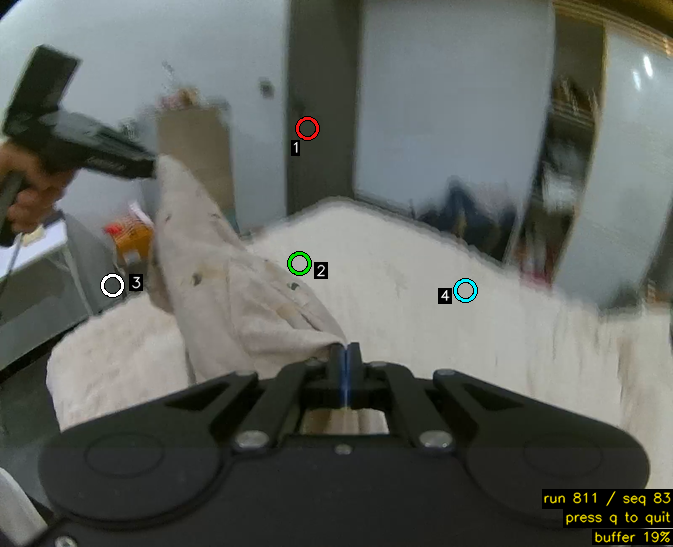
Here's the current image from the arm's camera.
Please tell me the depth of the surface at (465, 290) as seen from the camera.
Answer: Roughly 107 centimeters
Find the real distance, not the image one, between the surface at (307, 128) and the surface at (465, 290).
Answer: Roughly 193 centimeters
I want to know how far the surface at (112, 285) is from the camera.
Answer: Roughly 155 centimeters
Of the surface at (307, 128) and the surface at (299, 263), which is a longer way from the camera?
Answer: The surface at (307, 128)
